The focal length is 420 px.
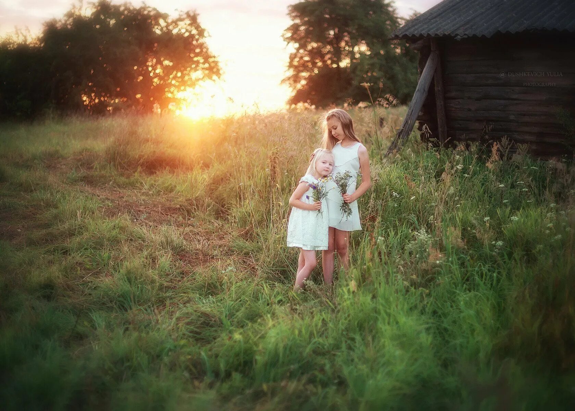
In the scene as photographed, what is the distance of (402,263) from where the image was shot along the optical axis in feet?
11.1

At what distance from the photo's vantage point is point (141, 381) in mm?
2217

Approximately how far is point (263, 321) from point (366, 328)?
28.5 inches

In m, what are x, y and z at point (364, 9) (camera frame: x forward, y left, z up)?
(29.48, -5.47, 13.89)

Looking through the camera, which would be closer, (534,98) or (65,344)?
(65,344)

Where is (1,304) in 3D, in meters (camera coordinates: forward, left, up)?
(3.15, 2.16, -0.75)

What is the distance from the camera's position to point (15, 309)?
3162 millimetres

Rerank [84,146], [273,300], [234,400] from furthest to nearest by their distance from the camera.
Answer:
[84,146], [273,300], [234,400]

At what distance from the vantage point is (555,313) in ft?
8.11

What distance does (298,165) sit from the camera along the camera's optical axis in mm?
5184

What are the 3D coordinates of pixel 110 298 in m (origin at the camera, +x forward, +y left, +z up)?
(3.51, 1.49, -0.78)

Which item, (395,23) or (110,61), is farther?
(395,23)

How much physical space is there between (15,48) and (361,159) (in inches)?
819

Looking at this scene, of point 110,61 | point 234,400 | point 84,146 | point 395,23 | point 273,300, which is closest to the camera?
point 234,400

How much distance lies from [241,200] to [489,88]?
5281 millimetres

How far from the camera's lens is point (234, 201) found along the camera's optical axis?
5.71 m

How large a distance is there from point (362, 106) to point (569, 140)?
370 centimetres

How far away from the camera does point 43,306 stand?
318 cm

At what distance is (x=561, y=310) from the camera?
2.46 metres

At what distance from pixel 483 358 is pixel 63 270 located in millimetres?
3601

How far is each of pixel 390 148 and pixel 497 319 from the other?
176 inches

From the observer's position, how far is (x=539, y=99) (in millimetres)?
7309

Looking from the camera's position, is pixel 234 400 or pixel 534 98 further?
pixel 534 98
